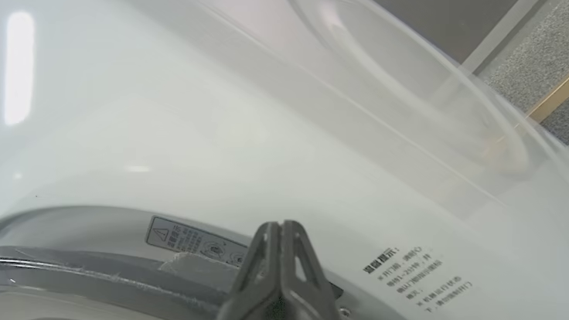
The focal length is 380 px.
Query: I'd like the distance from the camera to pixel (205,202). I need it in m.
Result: 0.186 m
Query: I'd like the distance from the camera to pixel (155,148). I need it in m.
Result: 0.179 m
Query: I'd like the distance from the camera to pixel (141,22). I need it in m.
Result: 0.154 m
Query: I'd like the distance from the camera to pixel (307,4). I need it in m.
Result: 0.297 m
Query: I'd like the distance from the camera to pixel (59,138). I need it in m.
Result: 0.188 m
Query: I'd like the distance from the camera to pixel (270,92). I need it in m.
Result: 0.166 m
